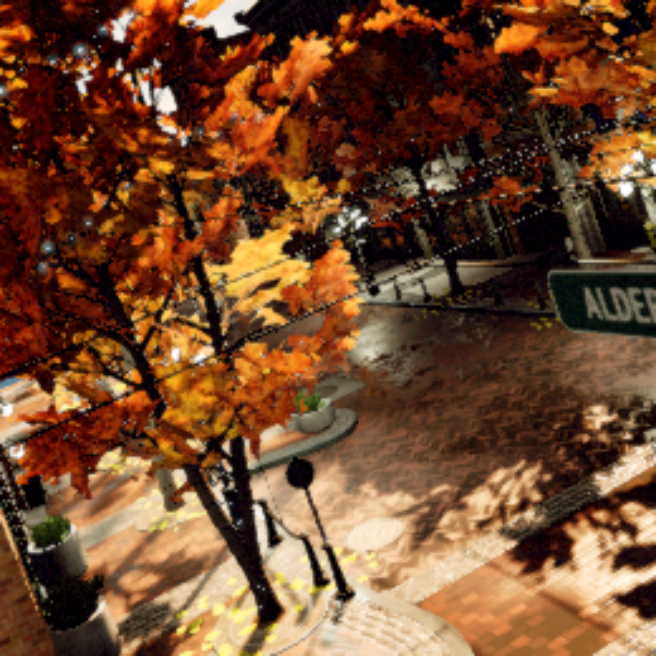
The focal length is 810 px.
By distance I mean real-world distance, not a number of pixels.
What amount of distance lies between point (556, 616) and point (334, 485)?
21.2 ft

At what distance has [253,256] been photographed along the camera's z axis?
13760mm

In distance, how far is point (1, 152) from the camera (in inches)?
387

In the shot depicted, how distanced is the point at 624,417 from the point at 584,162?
13161 millimetres

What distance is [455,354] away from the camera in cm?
2246

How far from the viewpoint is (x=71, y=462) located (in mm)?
10503

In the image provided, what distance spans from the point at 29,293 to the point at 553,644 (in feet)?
24.7

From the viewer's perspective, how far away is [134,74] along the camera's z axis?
11.0m

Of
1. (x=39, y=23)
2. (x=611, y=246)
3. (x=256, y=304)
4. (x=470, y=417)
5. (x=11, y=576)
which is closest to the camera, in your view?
(x=39, y=23)

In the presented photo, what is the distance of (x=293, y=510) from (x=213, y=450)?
4.68 metres

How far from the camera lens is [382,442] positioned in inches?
716

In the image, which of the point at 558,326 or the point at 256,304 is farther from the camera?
the point at 558,326

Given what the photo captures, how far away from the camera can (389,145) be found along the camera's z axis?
25.7 m

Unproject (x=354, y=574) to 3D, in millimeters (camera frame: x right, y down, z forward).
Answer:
(302, 3782, 13391)

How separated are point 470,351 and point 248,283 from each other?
34.4 ft

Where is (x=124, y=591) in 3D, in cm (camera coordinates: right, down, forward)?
(-380, 474, 1494)

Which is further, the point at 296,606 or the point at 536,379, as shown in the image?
the point at 536,379

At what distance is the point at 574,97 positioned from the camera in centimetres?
1645

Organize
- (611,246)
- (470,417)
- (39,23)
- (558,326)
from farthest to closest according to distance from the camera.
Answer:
1. (611,246)
2. (558,326)
3. (470,417)
4. (39,23)

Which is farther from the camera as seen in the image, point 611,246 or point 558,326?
point 611,246

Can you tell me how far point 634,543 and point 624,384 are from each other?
571cm

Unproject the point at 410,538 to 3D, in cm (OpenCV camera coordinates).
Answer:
(121, 333, 1391)

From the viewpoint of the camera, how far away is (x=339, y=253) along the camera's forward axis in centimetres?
1217
